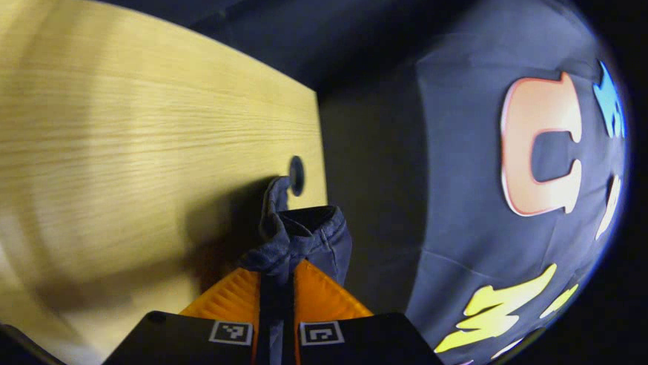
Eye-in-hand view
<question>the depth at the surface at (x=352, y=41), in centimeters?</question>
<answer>35.2 centimeters</answer>
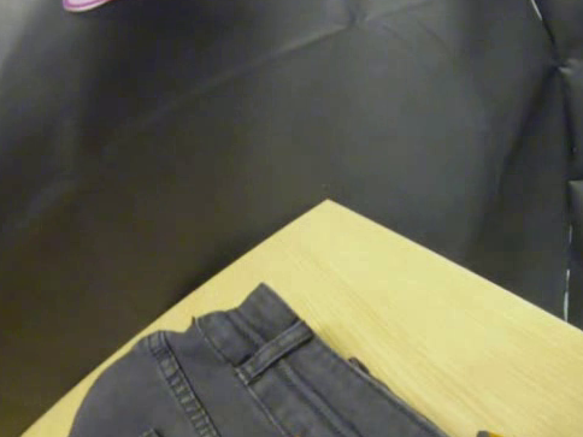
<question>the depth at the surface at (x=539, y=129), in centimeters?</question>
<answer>43.5 centimeters</answer>
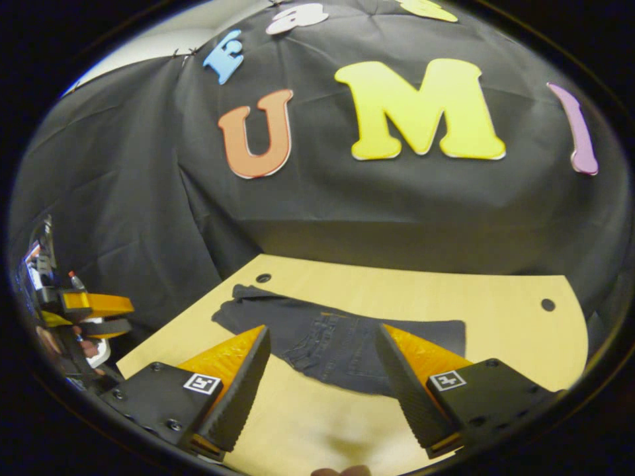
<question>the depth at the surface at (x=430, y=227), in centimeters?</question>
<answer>46.6 centimeters</answer>
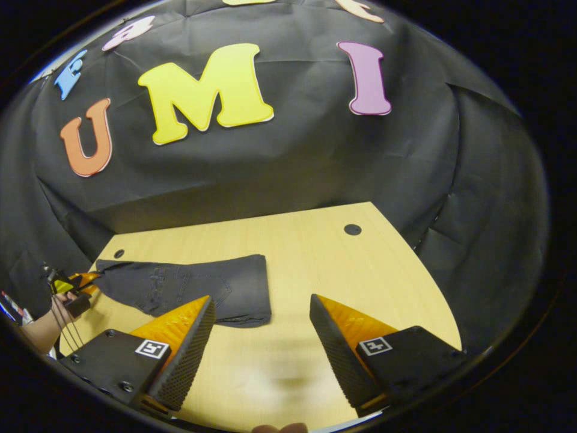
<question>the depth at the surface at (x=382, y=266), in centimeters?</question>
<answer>42.9 centimeters</answer>
